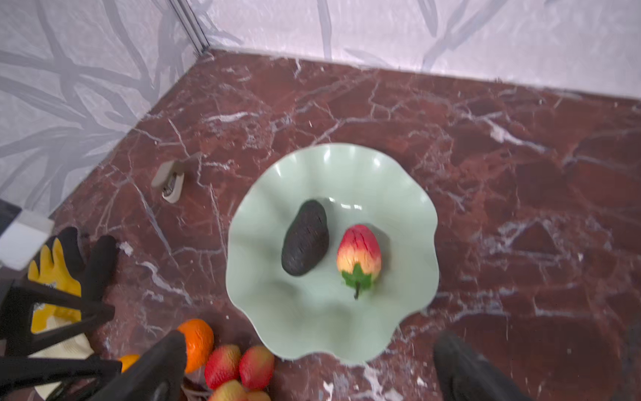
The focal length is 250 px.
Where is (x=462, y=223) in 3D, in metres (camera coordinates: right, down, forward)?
(0.170, 0.025, 0.312)

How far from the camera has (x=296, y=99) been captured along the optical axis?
1.565 ft

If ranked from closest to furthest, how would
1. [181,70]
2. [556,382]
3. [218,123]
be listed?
[556,382] < [218,123] < [181,70]

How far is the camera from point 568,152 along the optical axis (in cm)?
33.2

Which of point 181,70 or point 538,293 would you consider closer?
point 538,293

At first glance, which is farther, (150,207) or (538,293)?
(150,207)

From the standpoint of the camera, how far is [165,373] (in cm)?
7.9

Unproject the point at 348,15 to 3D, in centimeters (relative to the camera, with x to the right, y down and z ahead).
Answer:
(5.0, -31.9, 46.2)

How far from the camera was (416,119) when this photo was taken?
0.400 meters

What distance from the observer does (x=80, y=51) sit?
48.5cm

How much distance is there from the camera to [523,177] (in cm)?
32.6

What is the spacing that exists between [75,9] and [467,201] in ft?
2.492

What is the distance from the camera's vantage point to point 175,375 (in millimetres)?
84

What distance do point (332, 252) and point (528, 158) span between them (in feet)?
0.911

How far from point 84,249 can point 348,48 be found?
0.590 meters

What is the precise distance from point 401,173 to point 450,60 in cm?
28.7

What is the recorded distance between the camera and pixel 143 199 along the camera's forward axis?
427mm

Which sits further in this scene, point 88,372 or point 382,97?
point 382,97

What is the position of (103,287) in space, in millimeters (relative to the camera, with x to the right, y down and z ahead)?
(-317, 118, 350)

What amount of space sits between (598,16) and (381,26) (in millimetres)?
277

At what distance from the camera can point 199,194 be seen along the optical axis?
0.409 m

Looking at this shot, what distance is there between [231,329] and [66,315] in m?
0.229

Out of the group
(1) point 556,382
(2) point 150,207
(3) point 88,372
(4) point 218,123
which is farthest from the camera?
(4) point 218,123
